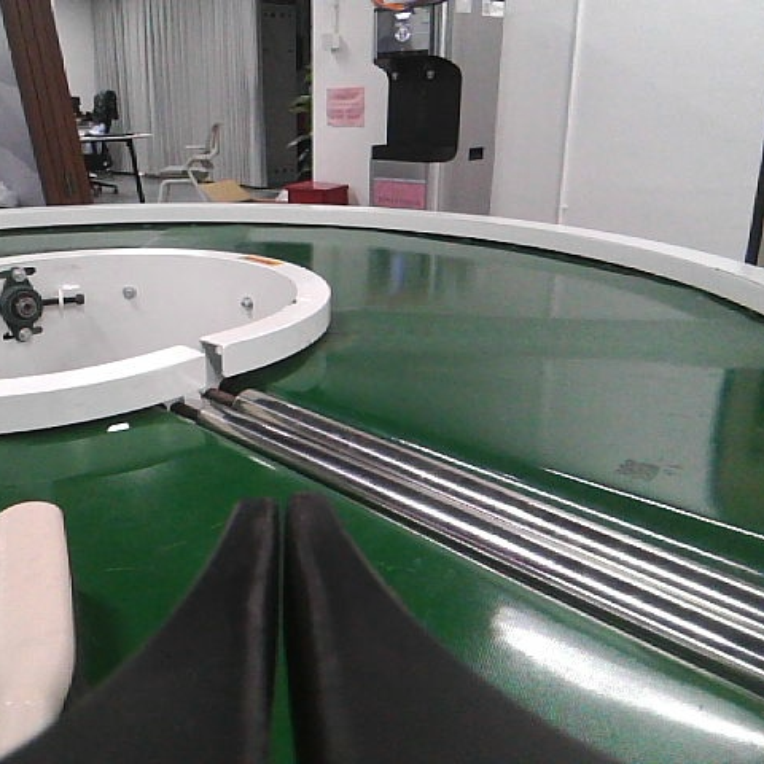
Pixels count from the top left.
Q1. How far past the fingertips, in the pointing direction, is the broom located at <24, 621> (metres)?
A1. approx. 0.161 metres

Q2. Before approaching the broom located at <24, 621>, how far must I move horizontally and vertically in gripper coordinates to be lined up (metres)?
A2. left 0.101 metres, down 0.147 metres

